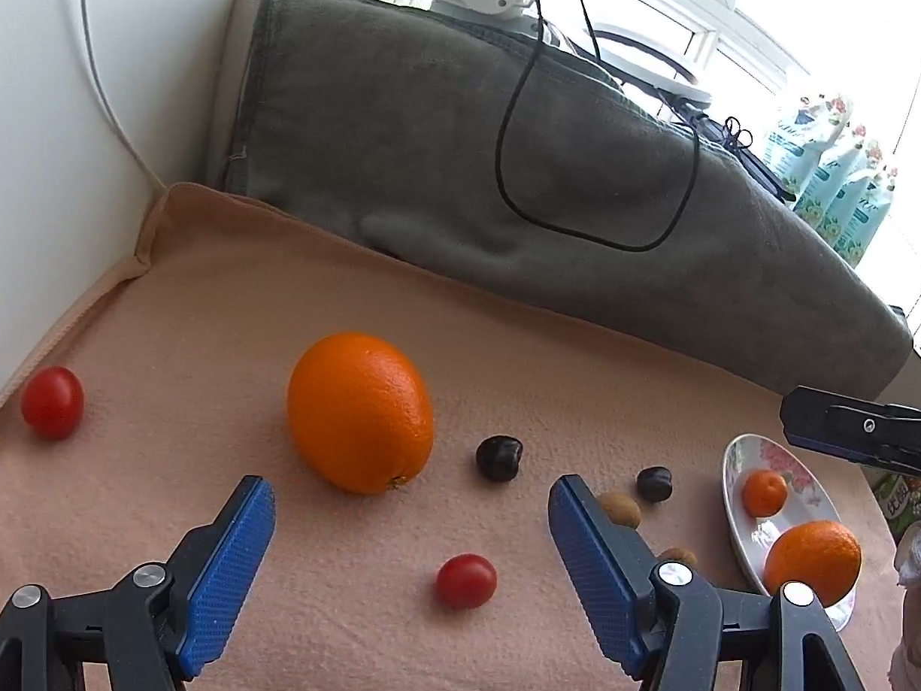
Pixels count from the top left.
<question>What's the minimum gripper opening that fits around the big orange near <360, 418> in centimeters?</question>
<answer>~6.1 centimeters.</answer>
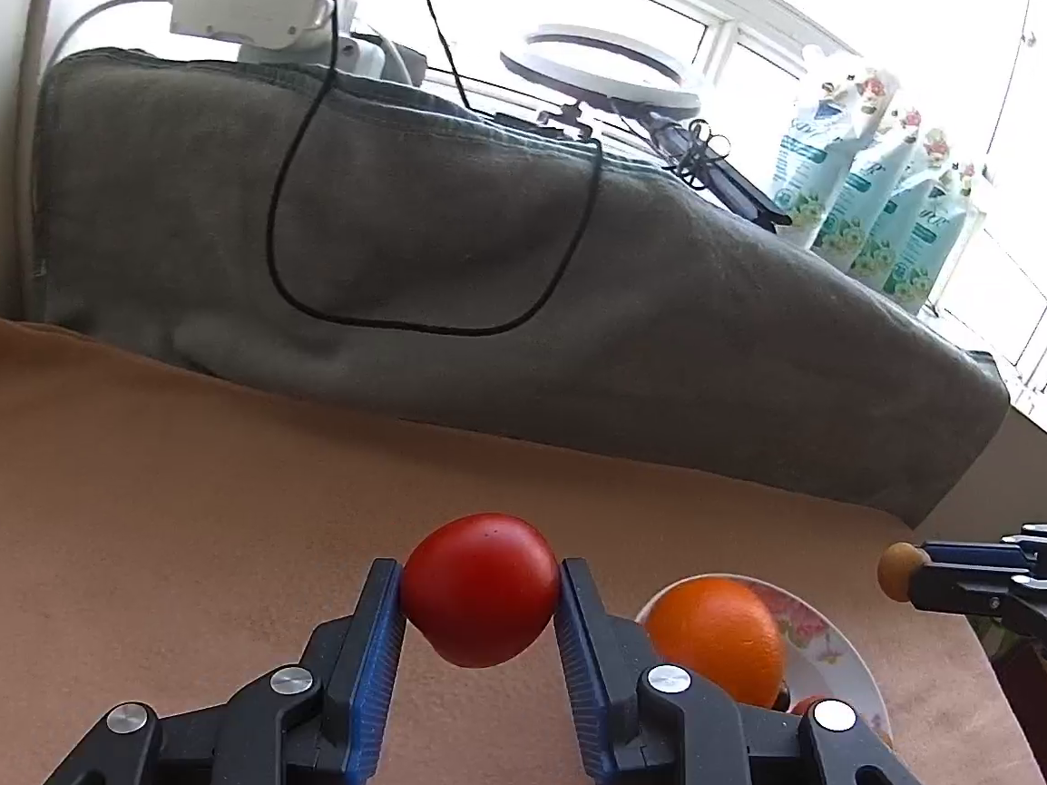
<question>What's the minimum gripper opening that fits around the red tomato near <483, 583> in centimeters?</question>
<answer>~3.1 centimeters.</answer>
